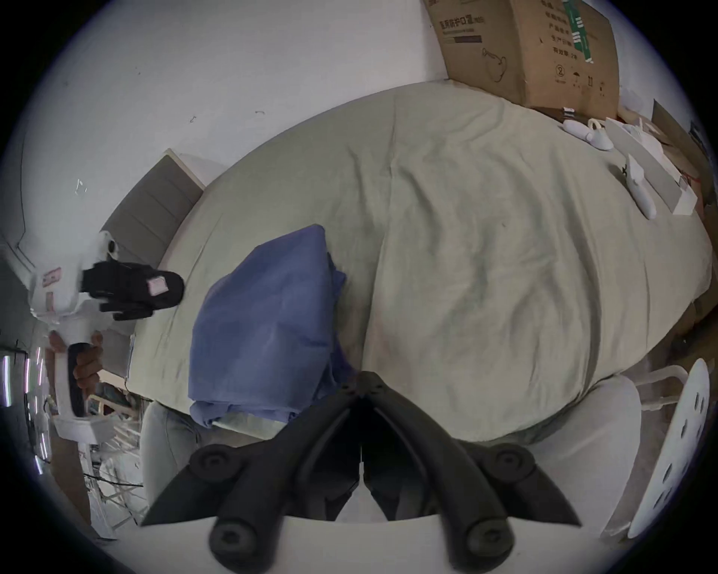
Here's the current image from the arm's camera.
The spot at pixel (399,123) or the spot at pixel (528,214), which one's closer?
the spot at pixel (528,214)

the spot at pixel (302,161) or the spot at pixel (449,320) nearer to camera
the spot at pixel (449,320)

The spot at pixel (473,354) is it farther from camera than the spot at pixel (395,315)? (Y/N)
N

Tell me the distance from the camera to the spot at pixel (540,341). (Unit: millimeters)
126 mm

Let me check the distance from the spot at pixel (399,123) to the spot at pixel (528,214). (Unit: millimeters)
384 mm

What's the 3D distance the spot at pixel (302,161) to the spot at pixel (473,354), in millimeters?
534 mm

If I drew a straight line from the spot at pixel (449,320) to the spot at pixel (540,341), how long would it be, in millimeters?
81 mm

